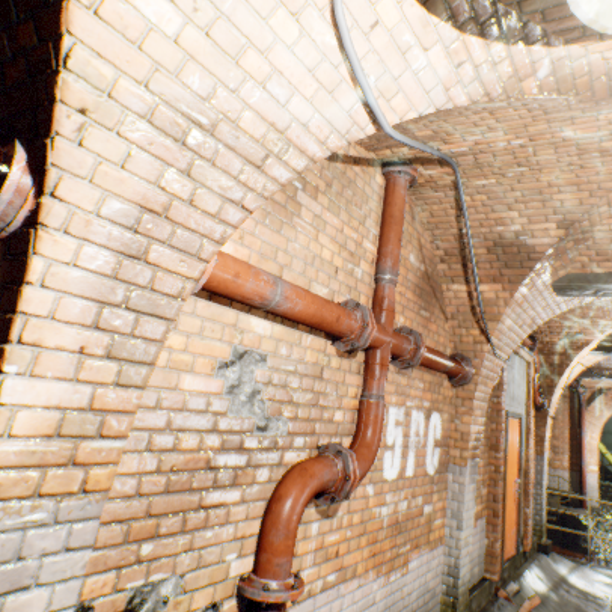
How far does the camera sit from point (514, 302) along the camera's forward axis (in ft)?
17.0

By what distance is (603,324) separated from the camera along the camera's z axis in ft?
27.4

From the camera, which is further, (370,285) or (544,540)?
(544,540)

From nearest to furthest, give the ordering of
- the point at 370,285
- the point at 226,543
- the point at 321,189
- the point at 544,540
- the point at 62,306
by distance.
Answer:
the point at 62,306
the point at 226,543
the point at 321,189
the point at 370,285
the point at 544,540

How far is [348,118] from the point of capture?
2232 millimetres

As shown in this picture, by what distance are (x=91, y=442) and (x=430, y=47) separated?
218cm

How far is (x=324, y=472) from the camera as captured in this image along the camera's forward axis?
3.19 meters

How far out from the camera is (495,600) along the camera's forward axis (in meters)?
6.65

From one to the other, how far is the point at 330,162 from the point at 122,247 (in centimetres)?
207

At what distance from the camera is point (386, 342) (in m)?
3.90

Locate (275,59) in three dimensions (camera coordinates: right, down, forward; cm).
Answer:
(-12, -98, 184)

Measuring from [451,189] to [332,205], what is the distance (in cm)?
150

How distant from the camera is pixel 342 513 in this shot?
375 centimetres

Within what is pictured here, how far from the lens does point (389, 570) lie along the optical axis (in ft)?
14.5

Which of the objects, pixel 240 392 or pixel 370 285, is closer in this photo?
pixel 240 392

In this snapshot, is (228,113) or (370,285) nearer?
(228,113)

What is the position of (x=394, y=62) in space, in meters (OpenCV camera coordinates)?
(0.41, -1.14, 2.11)

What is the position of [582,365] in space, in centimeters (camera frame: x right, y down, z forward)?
(568, 120, 956)

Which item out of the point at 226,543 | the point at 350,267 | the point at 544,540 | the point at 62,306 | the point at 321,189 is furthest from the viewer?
the point at 544,540

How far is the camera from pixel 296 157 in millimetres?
2201

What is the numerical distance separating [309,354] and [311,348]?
0.04 meters

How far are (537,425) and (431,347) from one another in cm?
616

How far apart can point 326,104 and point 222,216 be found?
27.2 inches
